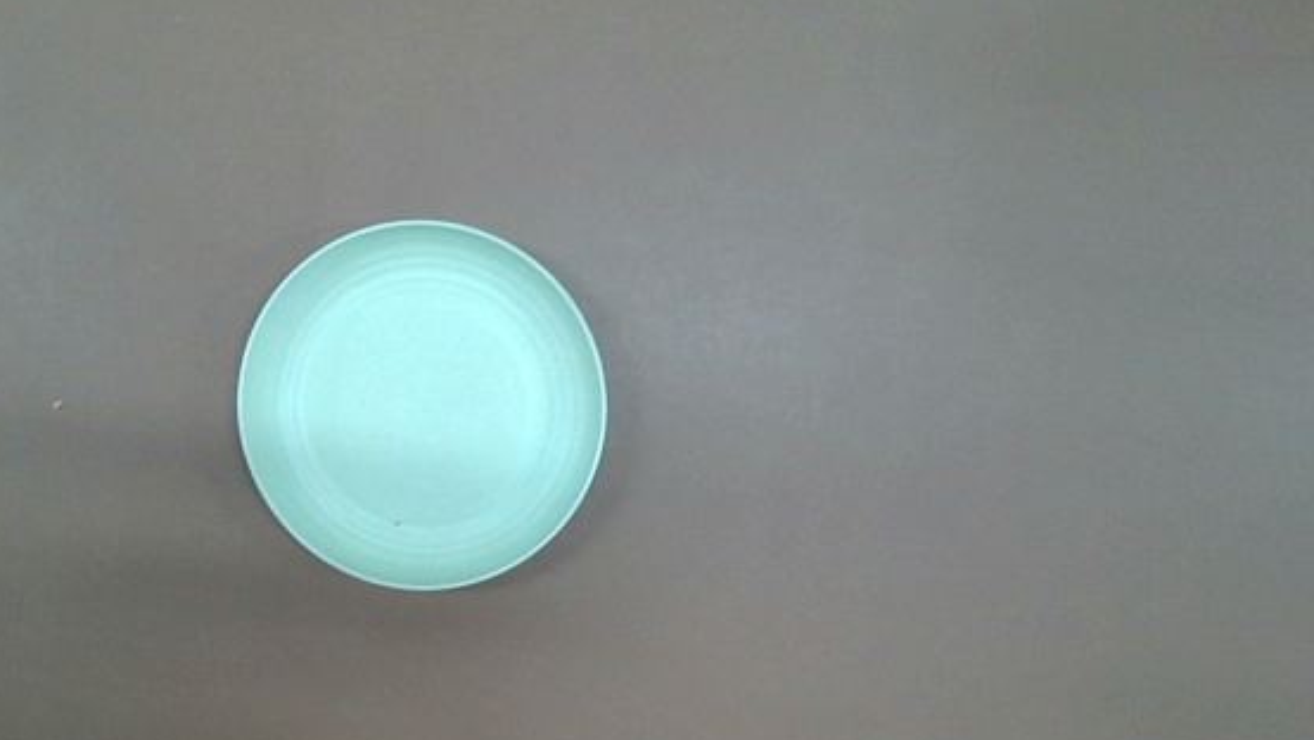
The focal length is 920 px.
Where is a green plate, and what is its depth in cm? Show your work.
Location: (425, 404)
Edge pixels: (289, 274), (553, 537)
Size in the image = √((553 − 289)² + (537 − 274)²) = 373 px
Physical size ≈ 22.6 cm
Distance = focal length × physical size / size in the image = 920 × 22.6 / 373 = 55.7 cm
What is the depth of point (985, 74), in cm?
56.5
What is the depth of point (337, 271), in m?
0.558
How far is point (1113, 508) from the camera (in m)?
0.607
